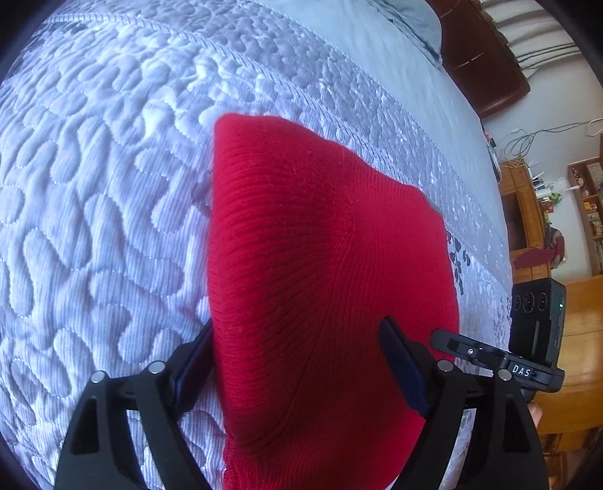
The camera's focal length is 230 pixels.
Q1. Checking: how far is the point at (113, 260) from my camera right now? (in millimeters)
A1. 77 mm

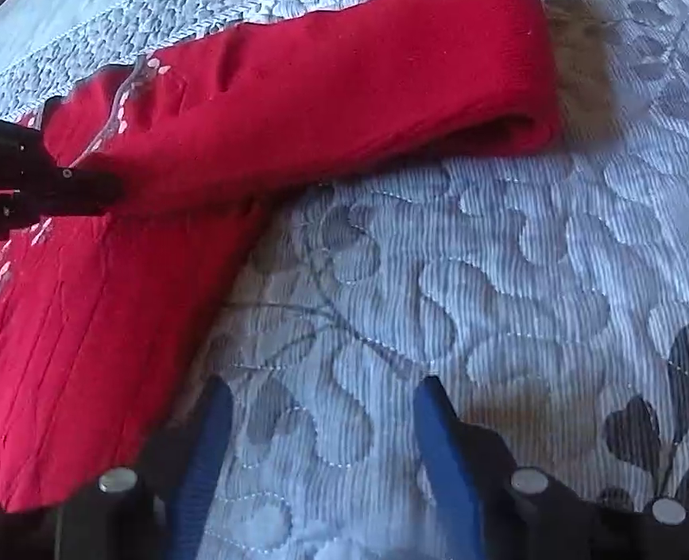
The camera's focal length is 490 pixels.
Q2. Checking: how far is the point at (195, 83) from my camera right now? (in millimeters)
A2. 309 mm

